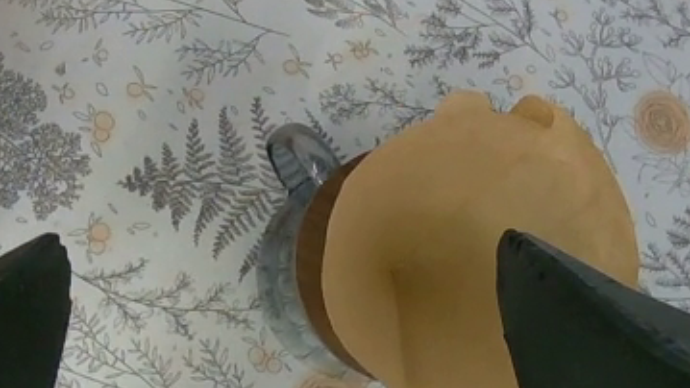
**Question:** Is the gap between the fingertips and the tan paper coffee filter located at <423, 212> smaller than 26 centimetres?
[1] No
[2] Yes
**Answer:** 2

